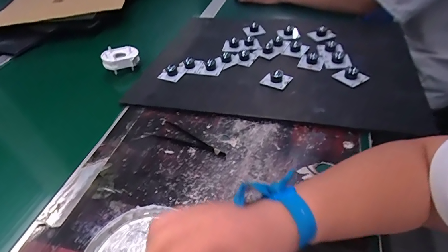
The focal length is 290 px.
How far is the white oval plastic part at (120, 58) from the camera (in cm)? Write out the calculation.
Edge pixels: (100, 59), (139, 59)
Actual size ~ 8.0 cm
Size in the image = 139 - 100 = 39 px
Distance from the camera = focal length * actual size / size in the image = 290 * 8.0 / 39 = 59.5 cm
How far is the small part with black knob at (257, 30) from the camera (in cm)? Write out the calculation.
Edge pixels: (242, 30), (265, 30)
Actual size ~ 5.2 cm
Size in the image = 265 - 242 = 23 px
Distance from the camera = focal length * actual size / size in the image = 290 * 5.2 / 23 = 65.6 cm
